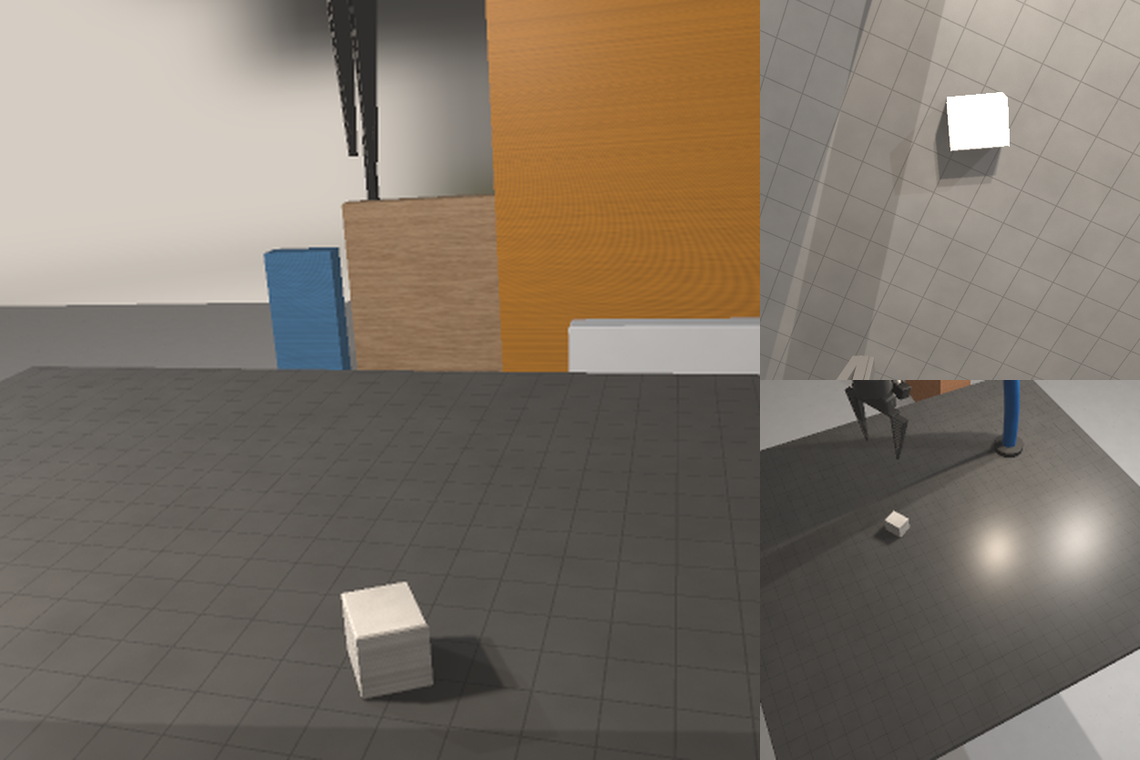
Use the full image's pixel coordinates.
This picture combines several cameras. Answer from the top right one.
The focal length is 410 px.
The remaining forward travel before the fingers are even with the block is twenty-five centimetres.
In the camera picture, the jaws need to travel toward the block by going up.
